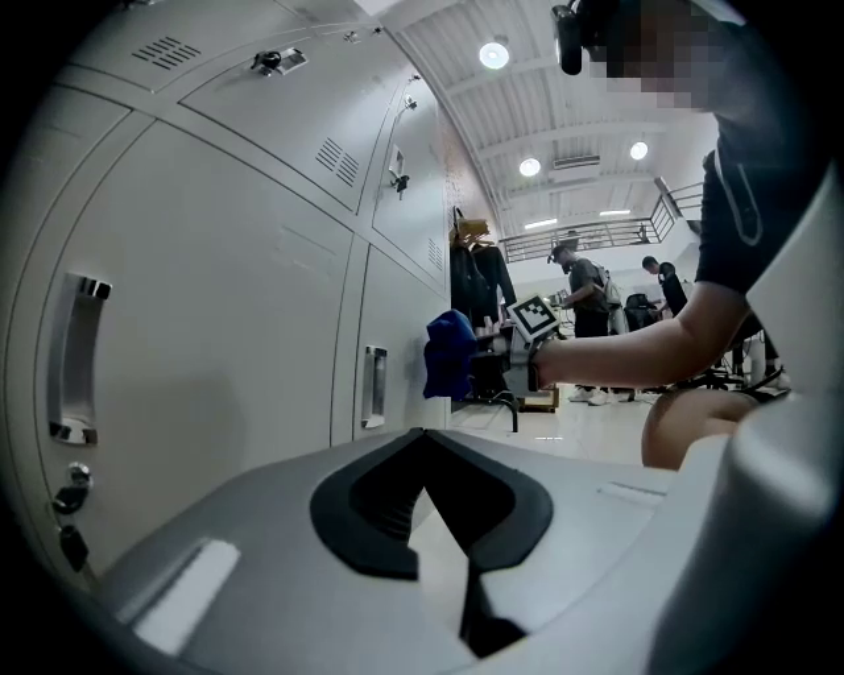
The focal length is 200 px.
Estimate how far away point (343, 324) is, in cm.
22.2
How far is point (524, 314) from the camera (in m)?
0.29
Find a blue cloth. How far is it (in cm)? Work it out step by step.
Location: (452, 343)
Endpoints: (449, 395), (452, 309)
Size in the image = sqrt((452 - 449)^2 + (395 - 309)^2) = 86 px
Physical size: about 14.5 cm
Depth = focal length * physical size / size in the image = 200 * 14.5 / 86 = 33.7 cm
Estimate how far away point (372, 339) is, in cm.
26.0
